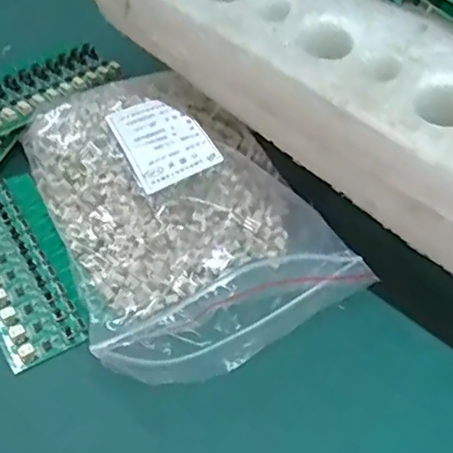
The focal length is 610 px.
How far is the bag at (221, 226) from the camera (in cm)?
37.2
